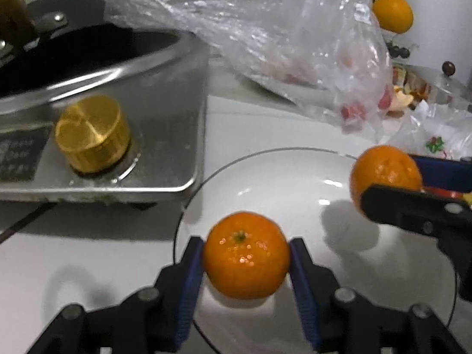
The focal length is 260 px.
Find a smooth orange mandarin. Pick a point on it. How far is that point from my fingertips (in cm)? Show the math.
Where the fingertips would meet: pixel (243, 247), depth ≈ 13.1 cm
Smooth orange mandarin: pixel (246, 261), depth ≈ 10.0 cm
Forward = object depth - fingertip depth = 10.0 - 13.1 = -3.1 cm
Right of the fingertips ≈ 0.1 cm
Down from the fingertips ≈ -0.3 cm
Distance = sqrt(forward^2 + right^2 + down^2) = sqrt((-3.1)^2 + 0.1^2 + (-0.3)^2) = 3.1 cm
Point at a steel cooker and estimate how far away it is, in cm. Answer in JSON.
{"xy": [74, 143], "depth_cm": 10.5}
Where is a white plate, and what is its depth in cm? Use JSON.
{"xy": [268, 168], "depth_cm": 20.0}
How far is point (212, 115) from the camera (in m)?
0.315
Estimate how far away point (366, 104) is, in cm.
30.2
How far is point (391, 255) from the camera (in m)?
0.160
